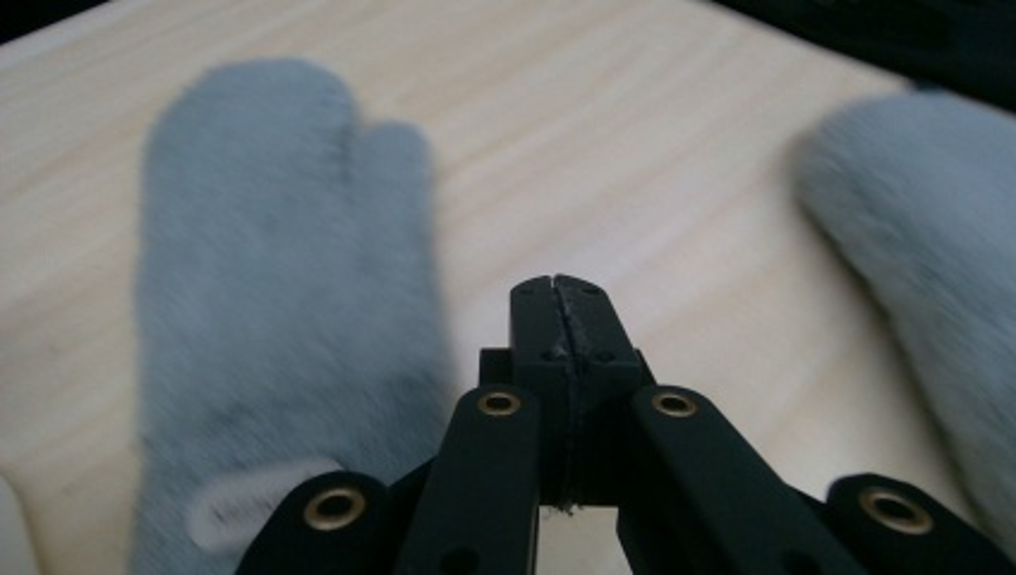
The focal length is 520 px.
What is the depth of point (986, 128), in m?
0.17
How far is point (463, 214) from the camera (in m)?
0.20
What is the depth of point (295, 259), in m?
0.20
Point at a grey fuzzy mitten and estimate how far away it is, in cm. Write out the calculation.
Pixel: (293, 353)
Edges: (136, 315), (438, 323)
Apparent size = √((438 - 136)² + (323 - 315)²) = 302 px
Real size ≈ 11.1 cm
Depth = focal length × real size / apparent size = 520 × 11.1 / 302 = 19.1 cm
